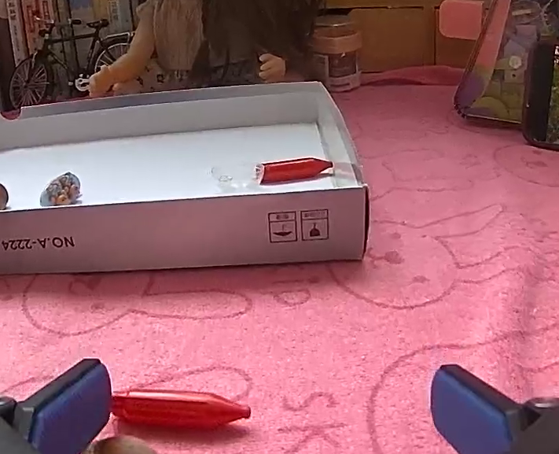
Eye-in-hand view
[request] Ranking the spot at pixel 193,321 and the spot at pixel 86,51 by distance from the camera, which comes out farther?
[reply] spot at pixel 86,51
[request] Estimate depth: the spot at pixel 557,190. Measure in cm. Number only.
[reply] 33.0
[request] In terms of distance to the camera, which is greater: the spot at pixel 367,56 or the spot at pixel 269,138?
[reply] spot at pixel 367,56
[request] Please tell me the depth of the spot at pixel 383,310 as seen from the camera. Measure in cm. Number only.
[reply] 23.2
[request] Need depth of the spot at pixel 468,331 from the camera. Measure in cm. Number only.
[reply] 21.4
